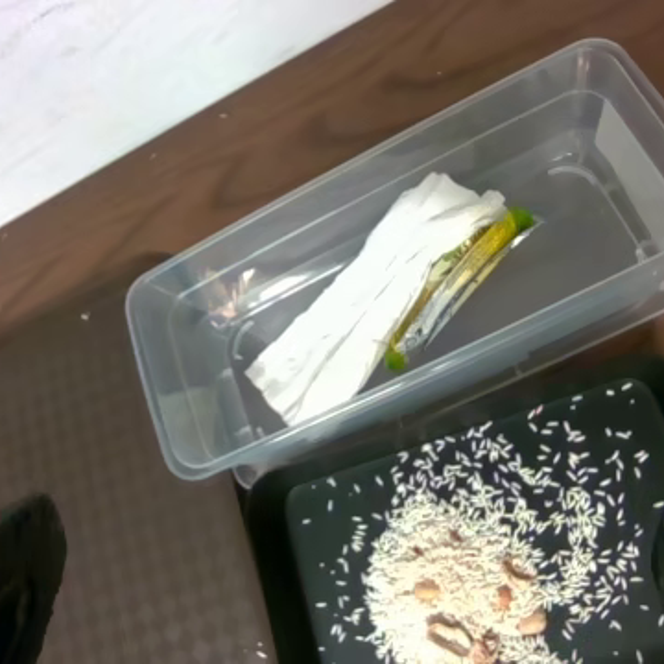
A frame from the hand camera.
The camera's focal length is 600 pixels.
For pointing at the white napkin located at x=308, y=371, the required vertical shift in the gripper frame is down.
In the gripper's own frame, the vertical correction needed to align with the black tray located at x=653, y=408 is 120mm down.
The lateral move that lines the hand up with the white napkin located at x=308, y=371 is 30mm left.
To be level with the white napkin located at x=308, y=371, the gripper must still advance 289mm.
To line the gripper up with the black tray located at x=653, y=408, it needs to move 180mm right.
